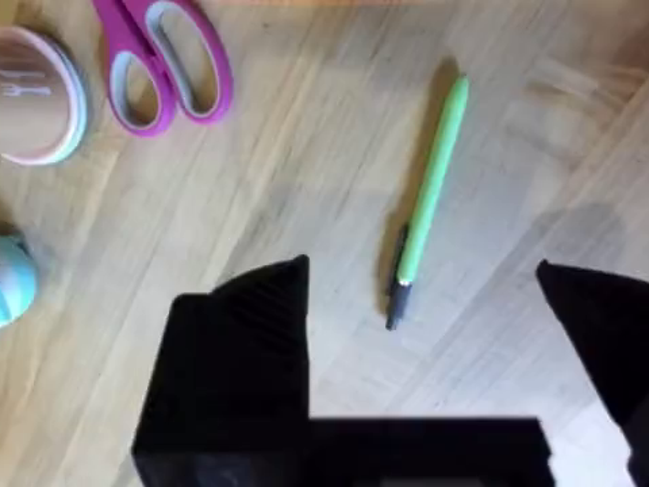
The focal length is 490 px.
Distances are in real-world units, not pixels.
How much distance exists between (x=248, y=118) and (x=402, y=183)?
0.326ft

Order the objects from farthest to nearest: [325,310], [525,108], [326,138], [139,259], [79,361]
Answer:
[79,361]
[139,259]
[325,310]
[326,138]
[525,108]

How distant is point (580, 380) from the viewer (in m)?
0.290

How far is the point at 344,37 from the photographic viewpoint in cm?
27.1

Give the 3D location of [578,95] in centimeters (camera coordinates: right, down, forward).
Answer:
(12.9, -7.5, 25.5)

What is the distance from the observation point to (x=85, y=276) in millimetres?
353

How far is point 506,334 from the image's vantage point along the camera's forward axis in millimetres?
293

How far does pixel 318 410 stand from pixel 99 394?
177 millimetres

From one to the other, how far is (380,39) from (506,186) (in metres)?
0.105

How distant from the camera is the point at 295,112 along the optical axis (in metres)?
0.288

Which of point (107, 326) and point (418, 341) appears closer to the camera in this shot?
point (418, 341)

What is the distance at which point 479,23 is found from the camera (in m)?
0.256

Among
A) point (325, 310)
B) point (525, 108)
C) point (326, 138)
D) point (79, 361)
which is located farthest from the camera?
point (79, 361)

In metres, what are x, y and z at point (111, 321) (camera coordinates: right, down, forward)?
(-0.157, 0.057, 0.357)

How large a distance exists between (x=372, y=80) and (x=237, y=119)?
0.084 m

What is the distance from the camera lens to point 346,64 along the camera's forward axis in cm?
27.5

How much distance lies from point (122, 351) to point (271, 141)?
19.6cm

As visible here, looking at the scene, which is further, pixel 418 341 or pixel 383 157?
pixel 418 341

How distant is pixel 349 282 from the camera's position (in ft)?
1.004

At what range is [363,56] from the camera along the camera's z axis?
272 mm

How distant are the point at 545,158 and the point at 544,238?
0.044m

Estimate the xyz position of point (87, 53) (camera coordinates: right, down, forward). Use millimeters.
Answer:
(-149, -119, 307)
